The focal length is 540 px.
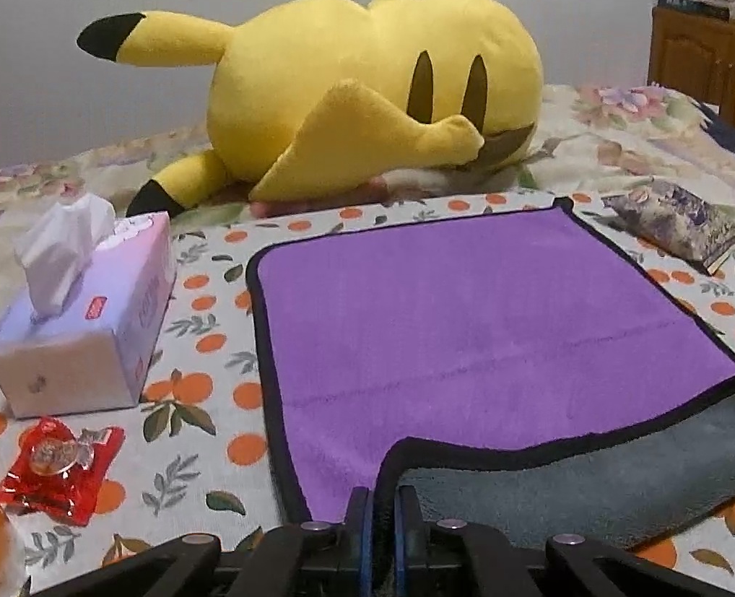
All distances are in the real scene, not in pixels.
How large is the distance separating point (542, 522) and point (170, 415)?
0.201 metres

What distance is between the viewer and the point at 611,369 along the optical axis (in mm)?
288

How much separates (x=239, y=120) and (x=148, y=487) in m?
0.390

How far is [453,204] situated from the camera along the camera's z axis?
500mm

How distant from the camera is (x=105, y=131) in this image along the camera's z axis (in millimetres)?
1439

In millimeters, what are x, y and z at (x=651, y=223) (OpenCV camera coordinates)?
(250, -74, 429)

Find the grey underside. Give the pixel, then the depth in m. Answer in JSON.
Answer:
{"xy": [599, 489], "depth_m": 0.183}

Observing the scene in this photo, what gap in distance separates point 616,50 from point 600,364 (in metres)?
1.776

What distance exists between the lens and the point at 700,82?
4.648 ft

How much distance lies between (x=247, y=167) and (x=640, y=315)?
0.413m

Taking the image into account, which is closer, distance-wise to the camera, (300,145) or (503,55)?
(300,145)

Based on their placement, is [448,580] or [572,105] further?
[572,105]

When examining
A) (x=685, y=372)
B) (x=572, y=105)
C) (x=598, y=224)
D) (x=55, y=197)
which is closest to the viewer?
(x=685, y=372)

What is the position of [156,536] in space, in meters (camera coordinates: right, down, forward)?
(-0.095, 0.102, 0.209)

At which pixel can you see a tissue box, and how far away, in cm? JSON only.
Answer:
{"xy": [87, 323], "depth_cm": 25.8}

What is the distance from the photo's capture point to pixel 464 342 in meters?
0.314

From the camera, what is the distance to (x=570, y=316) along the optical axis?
13.09 inches

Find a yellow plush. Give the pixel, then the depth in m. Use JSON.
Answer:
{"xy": [354, 92], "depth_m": 0.444}

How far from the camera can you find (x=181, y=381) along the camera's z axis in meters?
0.299

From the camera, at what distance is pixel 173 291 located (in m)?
0.390

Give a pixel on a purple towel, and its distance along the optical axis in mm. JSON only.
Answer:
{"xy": [476, 330], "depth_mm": 323}
